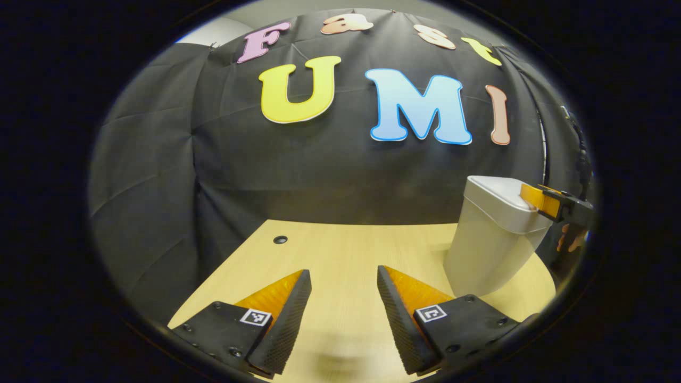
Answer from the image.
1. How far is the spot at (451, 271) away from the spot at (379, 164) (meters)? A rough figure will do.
0.46 meters or so.
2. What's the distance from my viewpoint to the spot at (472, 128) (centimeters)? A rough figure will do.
About 42 centimeters from the camera.
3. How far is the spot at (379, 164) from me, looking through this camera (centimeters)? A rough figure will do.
57 centimeters, roughly.
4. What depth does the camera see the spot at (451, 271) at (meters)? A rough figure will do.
Approximately 0.36 meters.
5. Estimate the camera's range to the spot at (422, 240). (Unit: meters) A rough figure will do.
I'd say 0.57 meters.
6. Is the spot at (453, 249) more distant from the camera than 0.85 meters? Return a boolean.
False
